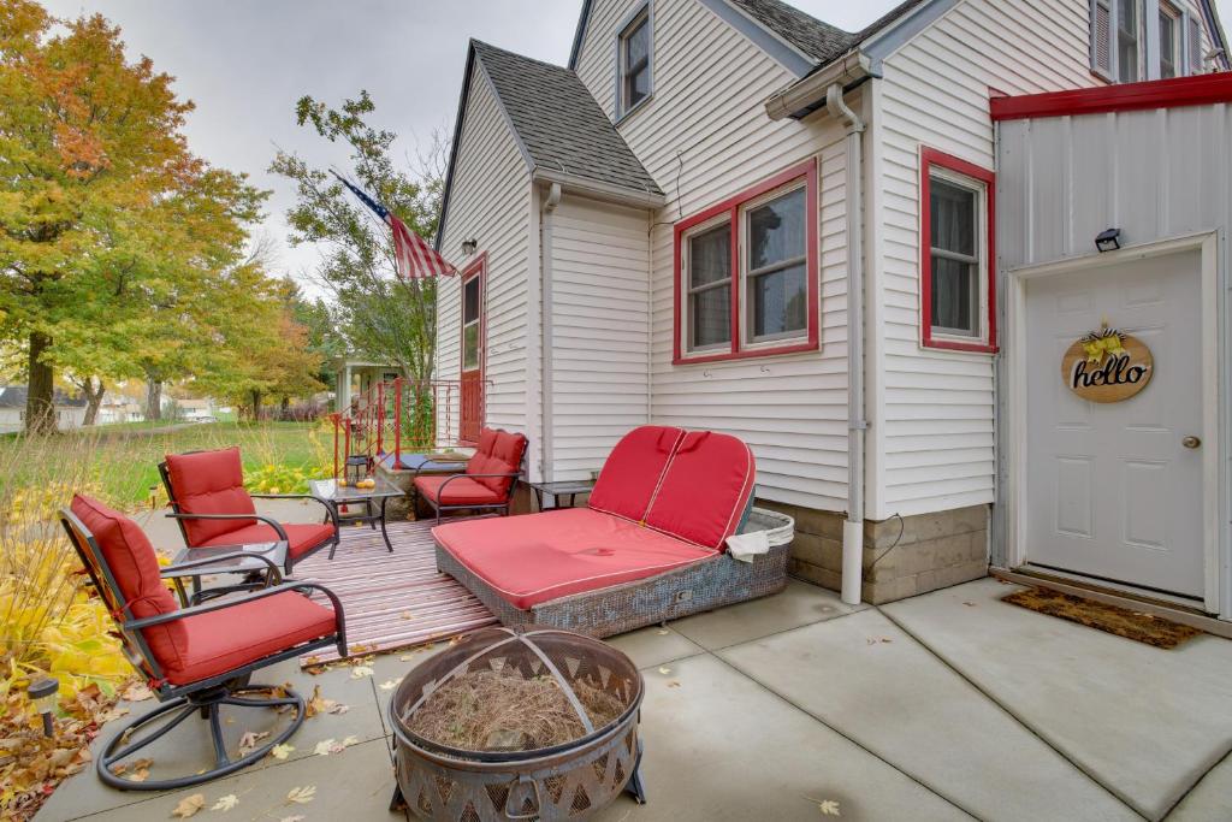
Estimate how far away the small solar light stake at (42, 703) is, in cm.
215.2
